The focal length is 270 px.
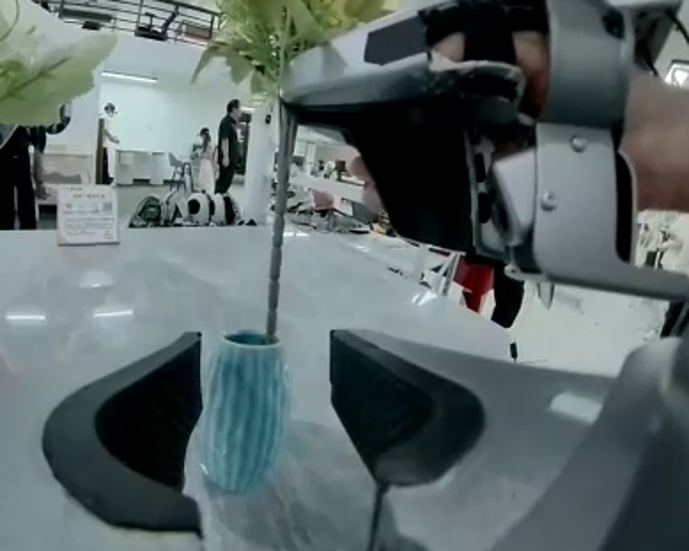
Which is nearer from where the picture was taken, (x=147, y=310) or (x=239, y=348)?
(x=239, y=348)

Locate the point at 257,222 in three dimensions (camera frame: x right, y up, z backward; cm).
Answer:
(-97.9, 58.9, -290.7)

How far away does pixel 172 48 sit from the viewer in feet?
9.083

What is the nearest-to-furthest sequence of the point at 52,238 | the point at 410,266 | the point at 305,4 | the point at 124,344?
1. the point at 305,4
2. the point at 124,344
3. the point at 52,238
4. the point at 410,266

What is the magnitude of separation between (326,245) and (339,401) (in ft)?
2.038

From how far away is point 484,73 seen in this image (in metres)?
0.099

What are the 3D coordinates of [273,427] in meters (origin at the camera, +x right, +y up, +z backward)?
(-0.031, -0.077, -0.129)

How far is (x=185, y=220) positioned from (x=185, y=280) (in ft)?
7.975

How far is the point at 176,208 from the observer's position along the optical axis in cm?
230.6

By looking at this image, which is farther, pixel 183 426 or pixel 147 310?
pixel 147 310

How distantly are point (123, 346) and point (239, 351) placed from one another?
0.688 feet

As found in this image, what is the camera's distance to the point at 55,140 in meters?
1.534

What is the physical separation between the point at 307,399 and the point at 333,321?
14.3cm

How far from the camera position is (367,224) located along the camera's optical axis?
8.348ft

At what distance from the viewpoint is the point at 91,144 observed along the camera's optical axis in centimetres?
187.1

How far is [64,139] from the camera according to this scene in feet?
5.273

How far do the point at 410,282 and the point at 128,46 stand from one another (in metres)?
5.177

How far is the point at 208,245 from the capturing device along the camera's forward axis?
0.518 m

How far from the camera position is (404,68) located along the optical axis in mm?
98

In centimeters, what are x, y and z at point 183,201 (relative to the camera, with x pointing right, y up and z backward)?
(-169.0, 73.7, -240.3)

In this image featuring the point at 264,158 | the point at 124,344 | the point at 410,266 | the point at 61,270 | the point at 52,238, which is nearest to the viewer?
the point at 124,344

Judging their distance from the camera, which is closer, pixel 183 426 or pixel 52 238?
pixel 183 426

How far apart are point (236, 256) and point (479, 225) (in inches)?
18.11
